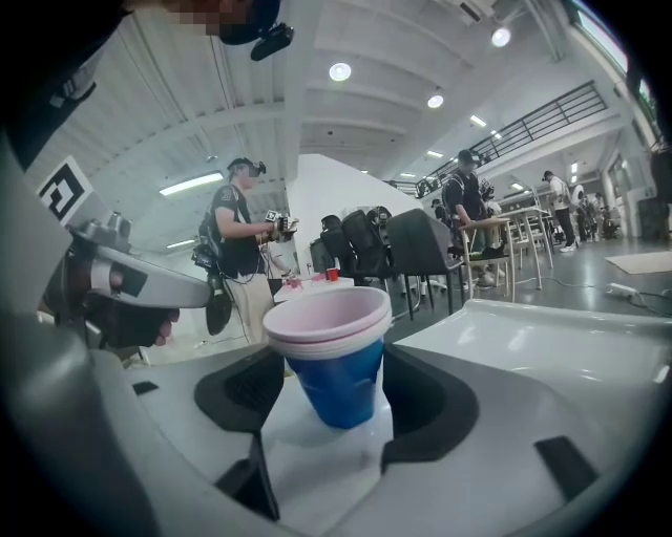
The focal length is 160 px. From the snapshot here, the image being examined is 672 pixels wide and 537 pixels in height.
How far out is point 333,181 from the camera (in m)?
3.60

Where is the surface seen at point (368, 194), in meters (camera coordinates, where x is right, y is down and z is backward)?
(0.828, -1.841, -3.875)

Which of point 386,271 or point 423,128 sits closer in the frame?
point 386,271

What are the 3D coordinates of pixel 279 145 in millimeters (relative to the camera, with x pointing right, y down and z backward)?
(-888, -1900, -2078)

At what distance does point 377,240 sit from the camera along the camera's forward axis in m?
1.24

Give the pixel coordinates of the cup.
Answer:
(333, 358)

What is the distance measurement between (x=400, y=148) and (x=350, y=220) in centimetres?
683.5

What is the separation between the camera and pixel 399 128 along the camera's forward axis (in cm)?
490.9

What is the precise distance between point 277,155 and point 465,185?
9.099ft

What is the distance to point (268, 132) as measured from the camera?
5.828 feet

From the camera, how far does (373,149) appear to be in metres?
6.07

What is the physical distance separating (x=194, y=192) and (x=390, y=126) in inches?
268.52

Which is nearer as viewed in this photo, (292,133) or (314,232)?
(292,133)

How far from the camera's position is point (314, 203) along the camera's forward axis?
3.31 metres

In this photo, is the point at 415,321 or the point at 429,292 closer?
the point at 415,321

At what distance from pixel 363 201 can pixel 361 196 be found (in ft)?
0.50

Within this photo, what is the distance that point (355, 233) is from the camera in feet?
4.72

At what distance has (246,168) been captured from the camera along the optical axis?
924mm
